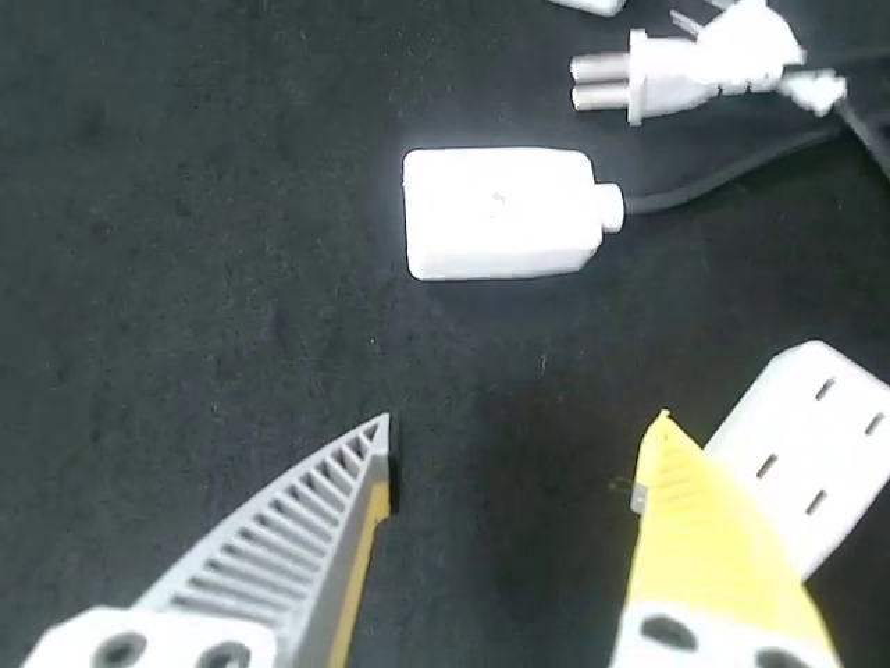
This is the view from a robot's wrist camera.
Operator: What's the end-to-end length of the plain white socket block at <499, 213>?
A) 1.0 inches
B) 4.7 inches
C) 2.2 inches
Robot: C
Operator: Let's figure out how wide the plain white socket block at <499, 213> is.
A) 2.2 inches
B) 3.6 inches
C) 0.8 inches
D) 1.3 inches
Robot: D
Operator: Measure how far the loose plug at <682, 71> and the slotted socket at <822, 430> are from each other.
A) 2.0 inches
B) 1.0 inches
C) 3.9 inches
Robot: C
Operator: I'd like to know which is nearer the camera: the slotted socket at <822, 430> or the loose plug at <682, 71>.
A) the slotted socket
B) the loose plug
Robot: A
